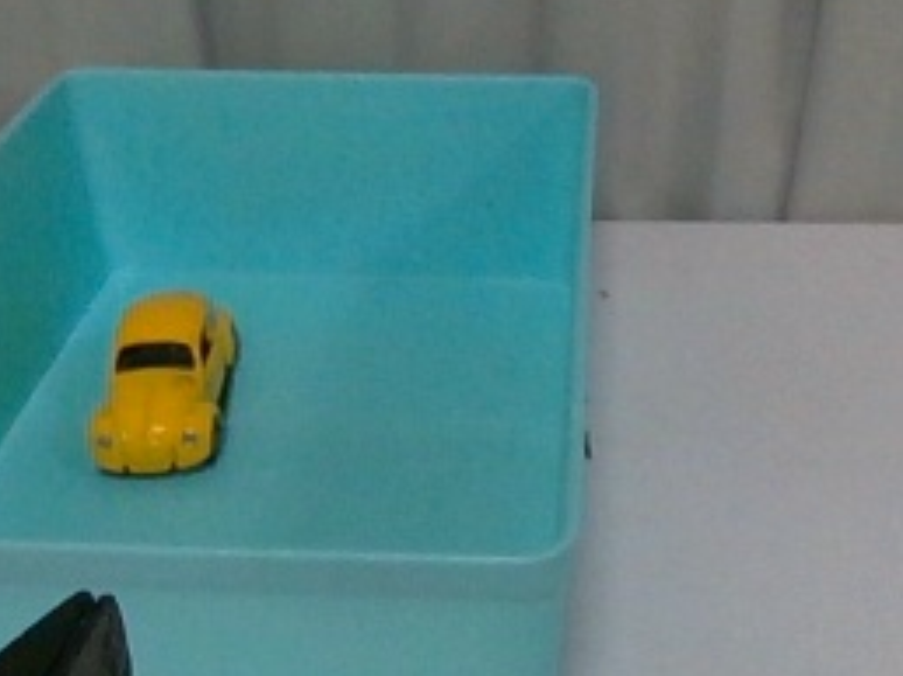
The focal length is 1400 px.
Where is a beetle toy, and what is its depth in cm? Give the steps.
Location: (166, 383)
Edge pixels: (110, 375), (223, 397)
Span in the image = sqrt((223 - 110)^2 + (397 - 375)^2) = 115 px
True span ≈ 4.3 cm
Depth = focal length * true span / span in the image = 1400 * 4.3 / 115 = 52.3 cm
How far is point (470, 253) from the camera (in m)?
0.62
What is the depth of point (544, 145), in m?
0.60
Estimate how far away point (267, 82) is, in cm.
58.5
